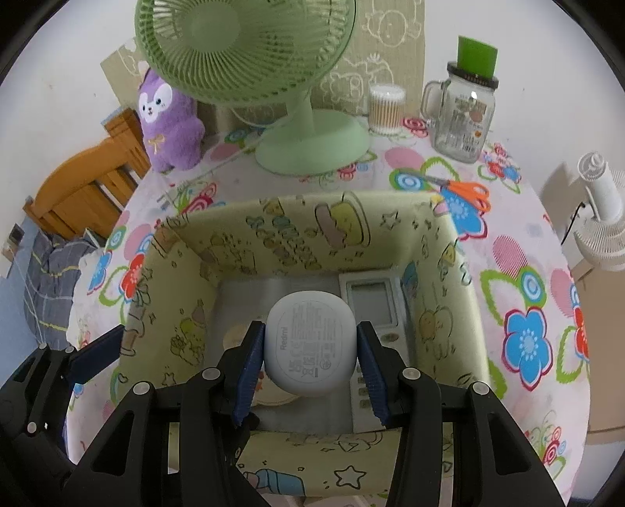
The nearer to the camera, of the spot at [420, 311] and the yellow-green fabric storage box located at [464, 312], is the yellow-green fabric storage box located at [464, 312].
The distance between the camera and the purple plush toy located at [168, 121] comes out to 28.2 centimeters.
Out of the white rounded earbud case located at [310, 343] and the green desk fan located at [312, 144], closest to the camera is the white rounded earbud case.
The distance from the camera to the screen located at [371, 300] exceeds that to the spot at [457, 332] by 7.4 centimeters.
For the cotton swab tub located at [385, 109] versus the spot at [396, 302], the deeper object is the cotton swab tub located at [385, 109].
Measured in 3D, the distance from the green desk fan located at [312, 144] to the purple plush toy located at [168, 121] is 24.0 centimeters.
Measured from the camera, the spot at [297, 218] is 14.7 centimeters away.
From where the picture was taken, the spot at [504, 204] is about 23.1 centimeters away.
